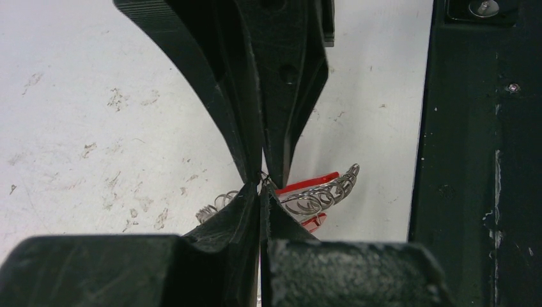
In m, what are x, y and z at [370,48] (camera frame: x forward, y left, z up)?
(0.318, -0.117, 0.126)

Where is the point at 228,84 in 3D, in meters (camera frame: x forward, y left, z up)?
(0.126, 0.019, 0.033)

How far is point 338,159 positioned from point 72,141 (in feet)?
1.02

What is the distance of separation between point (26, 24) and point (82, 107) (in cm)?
22.0

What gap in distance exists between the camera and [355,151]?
10.77 inches

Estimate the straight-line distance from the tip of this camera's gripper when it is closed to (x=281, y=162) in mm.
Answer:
18

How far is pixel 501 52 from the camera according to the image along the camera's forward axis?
0.948ft

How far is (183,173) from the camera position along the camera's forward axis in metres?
0.29

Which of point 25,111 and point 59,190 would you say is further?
point 25,111

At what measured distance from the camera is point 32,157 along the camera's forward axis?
32.9 cm

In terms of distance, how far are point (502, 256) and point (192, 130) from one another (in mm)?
309

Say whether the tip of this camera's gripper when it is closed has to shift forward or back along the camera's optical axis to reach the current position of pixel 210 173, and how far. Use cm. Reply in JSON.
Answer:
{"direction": "forward", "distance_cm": 13.7}

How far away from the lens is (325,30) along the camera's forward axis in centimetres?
15.1

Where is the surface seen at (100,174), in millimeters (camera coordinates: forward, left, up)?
(305, 188, -20)

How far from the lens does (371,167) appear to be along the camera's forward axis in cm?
26.5

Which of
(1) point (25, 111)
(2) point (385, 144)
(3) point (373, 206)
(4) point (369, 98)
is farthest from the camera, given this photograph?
(1) point (25, 111)

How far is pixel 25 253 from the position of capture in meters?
0.03

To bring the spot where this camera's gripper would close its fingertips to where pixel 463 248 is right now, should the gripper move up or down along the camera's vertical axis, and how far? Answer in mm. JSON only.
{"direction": "down", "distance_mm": 59}

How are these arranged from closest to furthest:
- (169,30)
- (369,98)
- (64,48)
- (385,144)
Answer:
1. (169,30)
2. (385,144)
3. (369,98)
4. (64,48)

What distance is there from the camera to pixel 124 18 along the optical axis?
0.40 metres

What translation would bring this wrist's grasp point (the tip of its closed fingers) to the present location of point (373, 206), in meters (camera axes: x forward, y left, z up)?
(0.102, -0.100, -0.028)

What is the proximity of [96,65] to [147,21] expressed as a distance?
0.34 meters

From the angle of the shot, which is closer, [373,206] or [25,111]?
[373,206]

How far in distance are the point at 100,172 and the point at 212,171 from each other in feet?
0.43

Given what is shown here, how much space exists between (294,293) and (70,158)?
0.37 meters

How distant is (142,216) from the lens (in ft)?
0.92

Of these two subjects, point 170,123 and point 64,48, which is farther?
point 64,48
